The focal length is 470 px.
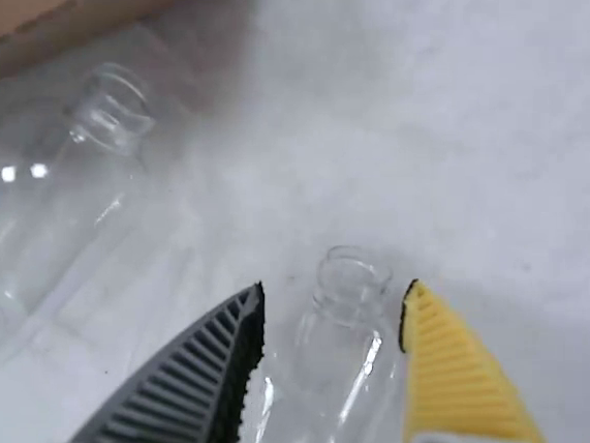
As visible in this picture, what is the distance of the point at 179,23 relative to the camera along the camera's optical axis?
126 mm

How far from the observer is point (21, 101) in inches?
5.74

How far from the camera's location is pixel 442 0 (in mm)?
111

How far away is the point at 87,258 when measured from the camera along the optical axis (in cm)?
16.8

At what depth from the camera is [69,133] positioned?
0.481ft

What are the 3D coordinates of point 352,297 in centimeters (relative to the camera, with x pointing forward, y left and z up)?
(15.0, -1.9, -2.5)

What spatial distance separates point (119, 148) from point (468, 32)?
4.08 inches

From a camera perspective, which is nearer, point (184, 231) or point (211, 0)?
point (211, 0)

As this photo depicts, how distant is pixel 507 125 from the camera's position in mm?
119

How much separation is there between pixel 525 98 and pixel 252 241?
8.7cm

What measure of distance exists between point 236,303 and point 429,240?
59mm

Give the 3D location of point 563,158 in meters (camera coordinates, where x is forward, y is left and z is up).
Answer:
(0.120, -0.069, 0.016)

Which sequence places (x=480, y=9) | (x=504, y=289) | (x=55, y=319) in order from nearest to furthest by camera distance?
(x=480, y=9) → (x=504, y=289) → (x=55, y=319)

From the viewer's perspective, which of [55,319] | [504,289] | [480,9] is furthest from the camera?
[55,319]

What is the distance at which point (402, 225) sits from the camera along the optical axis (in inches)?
5.38

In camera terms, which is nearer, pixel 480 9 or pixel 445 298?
pixel 480 9

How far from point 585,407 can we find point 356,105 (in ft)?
0.404

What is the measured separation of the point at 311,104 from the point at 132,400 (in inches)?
3.30

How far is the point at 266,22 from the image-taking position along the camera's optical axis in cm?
12.1

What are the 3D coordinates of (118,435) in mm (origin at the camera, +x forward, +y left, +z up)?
(80, 30, -37)

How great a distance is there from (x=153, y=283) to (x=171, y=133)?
5.6 centimetres

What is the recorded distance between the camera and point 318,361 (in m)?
0.165

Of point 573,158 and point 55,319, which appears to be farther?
point 55,319
